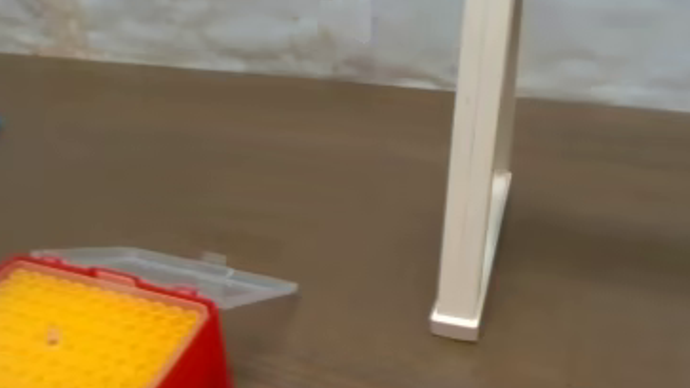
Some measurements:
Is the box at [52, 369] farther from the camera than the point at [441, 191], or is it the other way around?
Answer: the point at [441, 191]
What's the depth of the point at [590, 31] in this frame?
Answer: 55.8 cm
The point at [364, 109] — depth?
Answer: 59.4 cm
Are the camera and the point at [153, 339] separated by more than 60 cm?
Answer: no
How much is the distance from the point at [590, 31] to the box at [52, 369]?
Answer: 50.5 cm
